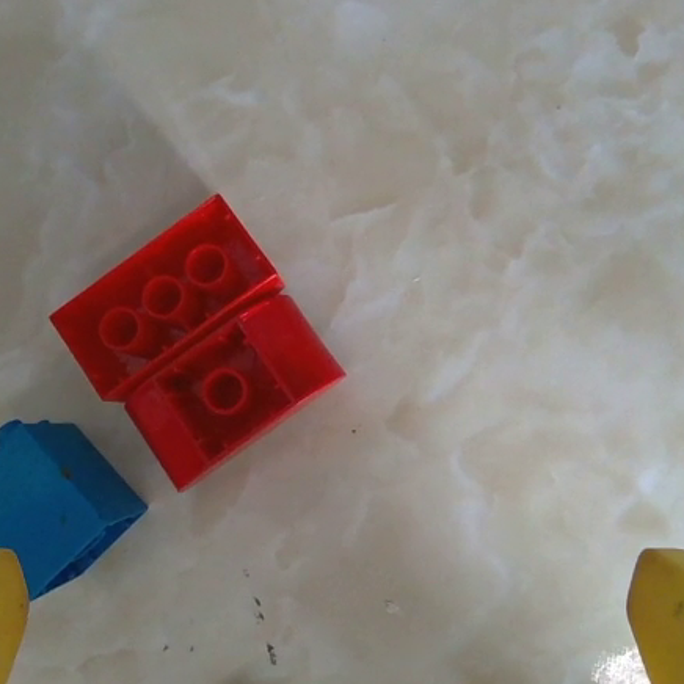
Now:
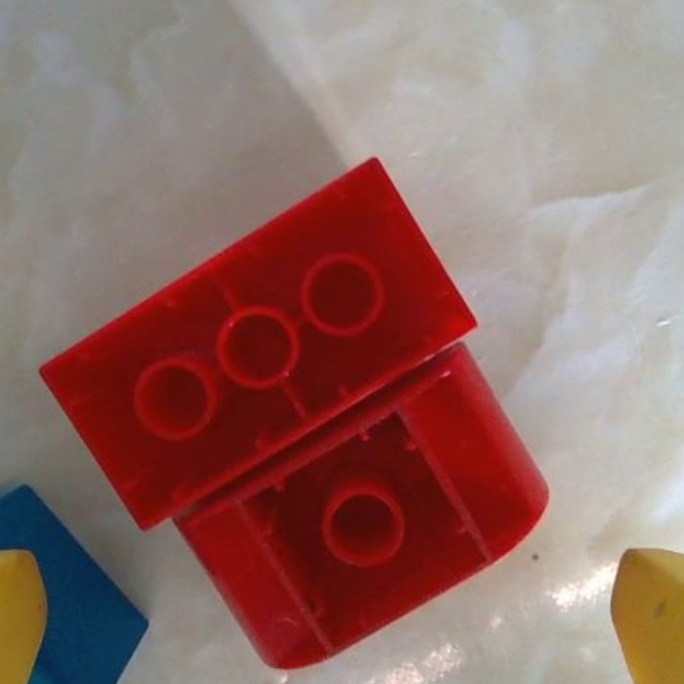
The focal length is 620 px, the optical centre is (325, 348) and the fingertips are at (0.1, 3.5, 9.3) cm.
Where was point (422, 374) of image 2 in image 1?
[251, 303]
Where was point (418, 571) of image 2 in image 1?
[256, 415]
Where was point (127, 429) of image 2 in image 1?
[96, 347]
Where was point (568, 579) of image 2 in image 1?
[376, 446]
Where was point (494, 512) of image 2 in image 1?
[298, 378]
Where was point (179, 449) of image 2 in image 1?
[123, 356]
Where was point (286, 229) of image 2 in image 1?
[175, 234]
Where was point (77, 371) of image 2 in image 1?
[69, 316]
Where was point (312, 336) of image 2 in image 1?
[192, 289]
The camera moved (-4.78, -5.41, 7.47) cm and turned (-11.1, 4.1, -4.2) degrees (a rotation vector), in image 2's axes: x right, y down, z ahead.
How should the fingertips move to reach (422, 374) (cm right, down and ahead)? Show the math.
In image 1: (251, 303)
Lens distortion: small
With the camera's turn undone = (251, 303) rotated by (11.1, -4.1, 4.2) degrees = (210, 170)
Parallax in x = 210 - 422 = -212 px
Pixels from centre = 210 - 325 = -115 px
Depth = (focal length * move right - pixels from centre * move ahead) / parallax = (620 * (-4.78) - (-115) * 7.47) / (-212) = (-2963.6 - (-859.05)) / (-212) = -2104.55 / (-212) = 9.9 cm
Right of the camera = (x - centre x) * depth / focal length = (422 - 325) * 9.9 / 620 = 1.5 cm
Down from the camera = (y - centre y) * depth / focal length = (374 - 348) * 9.9 / 620 = 0.4 cm
From the fingertips = (right, down, depth) - fingertips = (1.5, 0.4, 9.9) - (0.1, 3.5, 9.3) = (1.4, -3.1, 0.6) cm
Is that point where the fingertips would close? no
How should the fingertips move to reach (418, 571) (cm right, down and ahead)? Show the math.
In image 1: (256, 415)
Lens distortion: small
With the camera's turn undone = (256, 415) rotated by (11.1, -4.1, 4.2) degrees = (210, 288)
Parallax in y = 288 - 571 = -283 px
Pixels from centre = 288 - 348 = -60 px
Depth = (focal length * move down - pixels from centre * move ahead) / parallax = (620 * (-5.41) - (-60) * 7.47) / (-283) = (-3354.2 - (-448.2)) / (-283) = -2906 / (-283) = 10.3 cm
Right of the camera = (x - centre x) * depth / focal length = (418 - 325) * 10.3 / 620 = 1.5 cm
Down from the camera = (y - centre y) * depth / focal length = (571 - 348) * 10.3 / 620 = 3.7 cm
From the fingertips = (right, down, depth) - fingertips = (1.5, 3.7, 10.3) - (0.1, 3.5, 9.3) = (1.4, 0.2, 1.0) cm
Is that point where the fingertips would close? maybe
